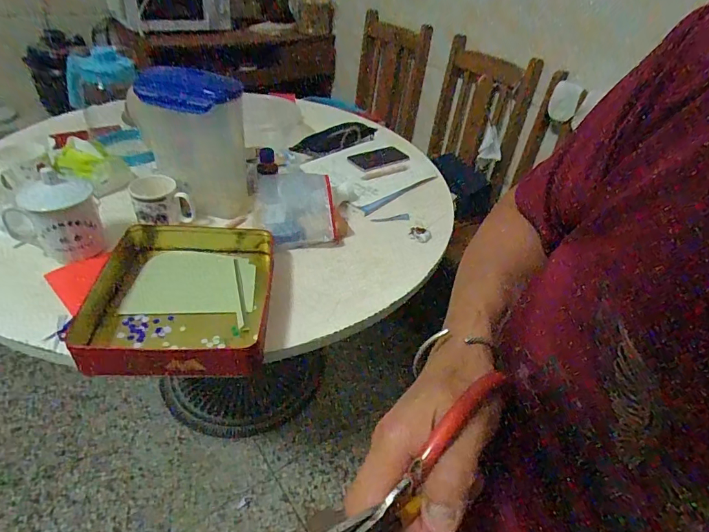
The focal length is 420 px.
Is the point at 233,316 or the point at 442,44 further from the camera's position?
the point at 442,44

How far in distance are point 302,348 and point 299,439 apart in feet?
2.36

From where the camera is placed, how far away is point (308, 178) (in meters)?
0.84

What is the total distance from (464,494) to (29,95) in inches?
84.42

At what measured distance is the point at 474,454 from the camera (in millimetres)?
217

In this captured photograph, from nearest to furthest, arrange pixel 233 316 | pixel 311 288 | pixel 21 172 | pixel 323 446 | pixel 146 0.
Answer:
pixel 233 316, pixel 311 288, pixel 21 172, pixel 323 446, pixel 146 0

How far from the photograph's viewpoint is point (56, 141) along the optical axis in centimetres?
100.0

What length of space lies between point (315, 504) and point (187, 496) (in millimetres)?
334

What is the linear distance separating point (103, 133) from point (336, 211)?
0.62 meters

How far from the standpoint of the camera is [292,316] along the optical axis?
25.77 inches

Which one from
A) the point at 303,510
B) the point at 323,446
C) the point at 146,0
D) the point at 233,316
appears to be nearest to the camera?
the point at 233,316

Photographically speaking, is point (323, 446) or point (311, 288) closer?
point (311, 288)

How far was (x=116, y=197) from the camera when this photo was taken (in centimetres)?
85.4

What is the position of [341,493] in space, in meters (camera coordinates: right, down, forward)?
(-0.036, 0.610, 1.125)

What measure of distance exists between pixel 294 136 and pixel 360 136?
0.20 m

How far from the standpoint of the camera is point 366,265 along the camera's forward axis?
0.77m

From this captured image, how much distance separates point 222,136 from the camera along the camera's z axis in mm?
991

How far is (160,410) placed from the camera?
4.121 feet

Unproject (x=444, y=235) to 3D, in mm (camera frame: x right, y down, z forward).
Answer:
(179, -61, 838)

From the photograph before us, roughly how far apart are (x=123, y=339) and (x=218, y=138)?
1.900 ft

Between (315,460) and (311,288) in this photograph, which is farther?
(315,460)

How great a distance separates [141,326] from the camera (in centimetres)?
60.2

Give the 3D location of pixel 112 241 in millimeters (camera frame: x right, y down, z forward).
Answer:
(-401, -41, 695)
